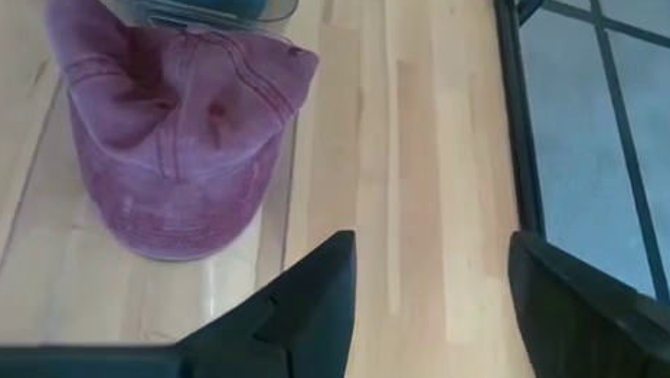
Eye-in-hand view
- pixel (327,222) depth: 44.8 centimetres
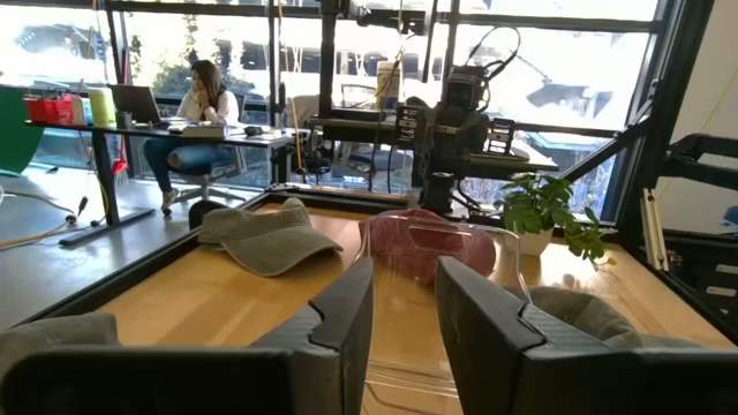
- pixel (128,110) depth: 232.0 centimetres
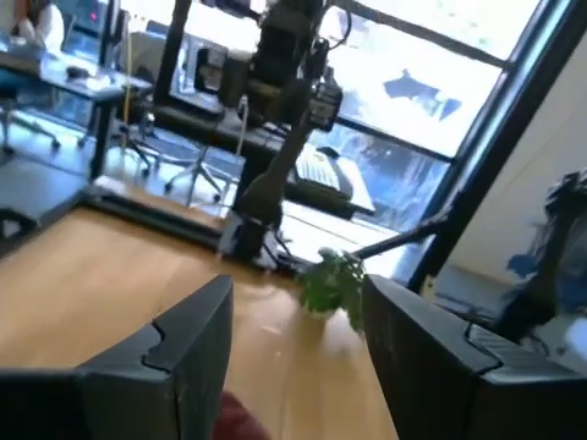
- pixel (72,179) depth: 258.8 centimetres
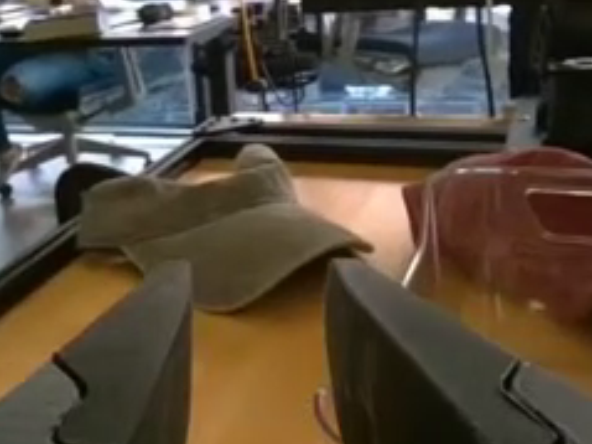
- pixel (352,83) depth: 305.4 centimetres
